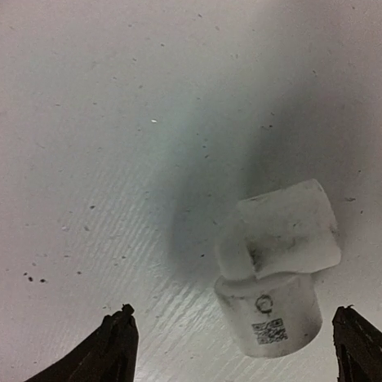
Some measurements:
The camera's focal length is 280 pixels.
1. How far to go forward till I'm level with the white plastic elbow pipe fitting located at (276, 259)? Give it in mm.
17 mm
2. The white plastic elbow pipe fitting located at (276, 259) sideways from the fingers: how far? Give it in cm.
right 1.4 cm
